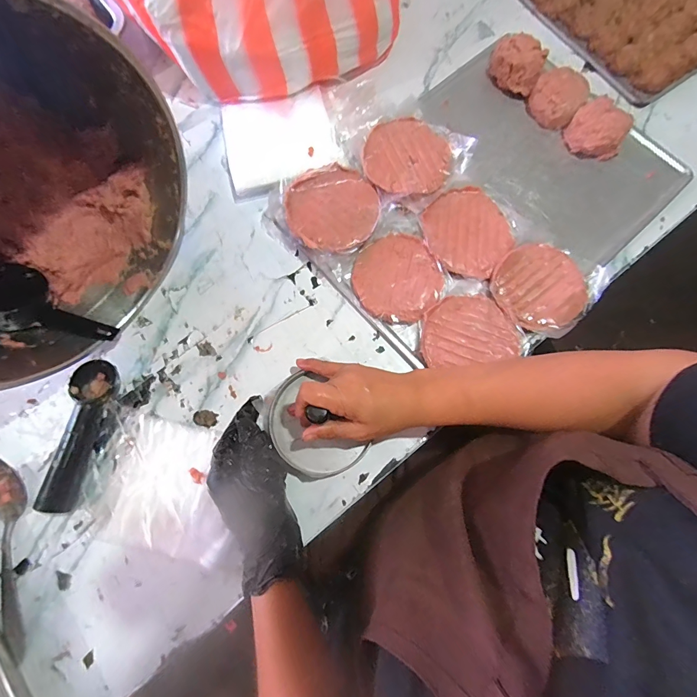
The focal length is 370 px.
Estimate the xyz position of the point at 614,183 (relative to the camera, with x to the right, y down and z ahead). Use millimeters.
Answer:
(342, -212, 479)

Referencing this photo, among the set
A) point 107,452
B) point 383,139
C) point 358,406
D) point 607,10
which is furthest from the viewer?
point 607,10

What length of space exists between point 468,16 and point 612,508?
0.68 meters

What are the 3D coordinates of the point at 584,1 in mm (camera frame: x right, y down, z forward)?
(354, -521, 558)

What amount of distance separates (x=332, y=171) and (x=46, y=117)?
1.023 ft

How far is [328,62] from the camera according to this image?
0.49 meters

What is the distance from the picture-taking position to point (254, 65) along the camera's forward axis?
0.45 meters

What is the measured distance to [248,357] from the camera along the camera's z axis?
43.6 cm

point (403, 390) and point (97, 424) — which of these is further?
point (97, 424)

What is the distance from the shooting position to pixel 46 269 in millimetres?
414

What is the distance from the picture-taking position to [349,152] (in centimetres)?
46.7

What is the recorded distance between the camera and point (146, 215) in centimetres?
43.1

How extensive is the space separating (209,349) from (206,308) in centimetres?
5.3

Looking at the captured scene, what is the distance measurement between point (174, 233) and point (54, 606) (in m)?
0.41

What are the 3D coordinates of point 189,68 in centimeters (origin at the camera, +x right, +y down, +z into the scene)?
(-20.1, -35.4, 46.9)

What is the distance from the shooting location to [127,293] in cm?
43.9

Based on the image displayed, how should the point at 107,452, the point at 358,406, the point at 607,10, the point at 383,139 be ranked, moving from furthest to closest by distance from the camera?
the point at 607,10 > the point at 383,139 > the point at 107,452 > the point at 358,406

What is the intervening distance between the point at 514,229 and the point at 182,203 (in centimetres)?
39.6

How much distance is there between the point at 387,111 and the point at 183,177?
0.900 ft

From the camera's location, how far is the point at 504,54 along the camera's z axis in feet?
1.63

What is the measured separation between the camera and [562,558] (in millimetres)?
211

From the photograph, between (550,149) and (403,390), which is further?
(550,149)

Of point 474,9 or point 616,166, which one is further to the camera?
point 474,9
